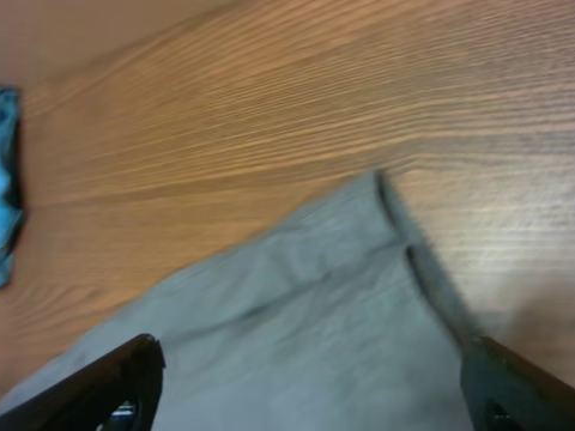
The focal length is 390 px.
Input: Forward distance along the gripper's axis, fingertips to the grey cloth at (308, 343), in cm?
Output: 12.5 centimeters.
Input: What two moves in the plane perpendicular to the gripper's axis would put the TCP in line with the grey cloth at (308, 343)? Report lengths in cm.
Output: Left by 0.3 centimeters / down by 11.2 centimeters.
